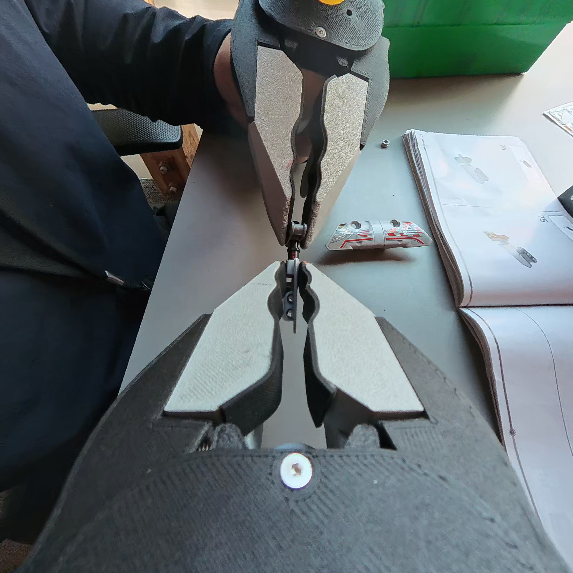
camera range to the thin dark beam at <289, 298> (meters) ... 0.14
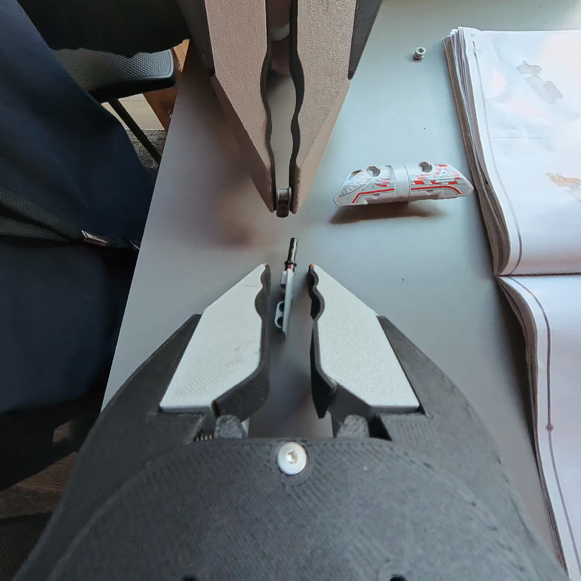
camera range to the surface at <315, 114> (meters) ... 0.12
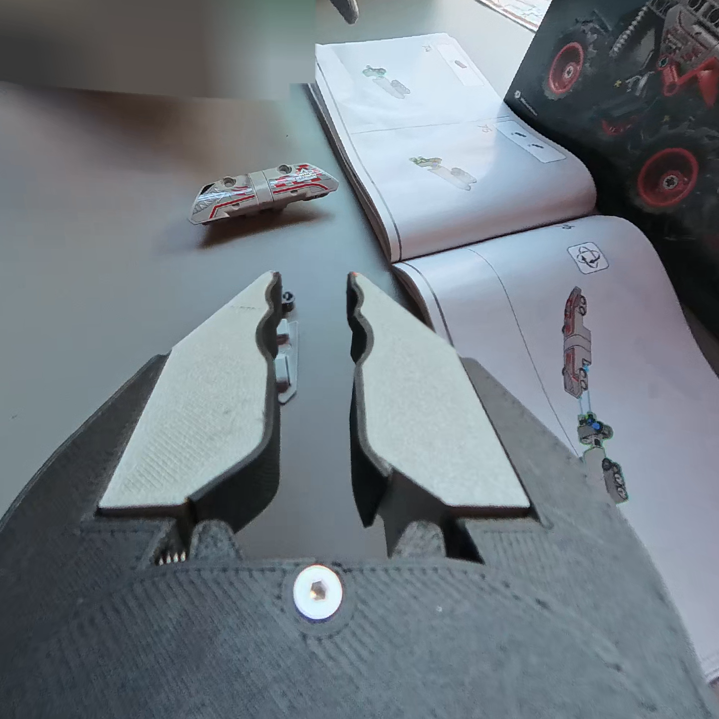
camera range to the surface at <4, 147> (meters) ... 0.21
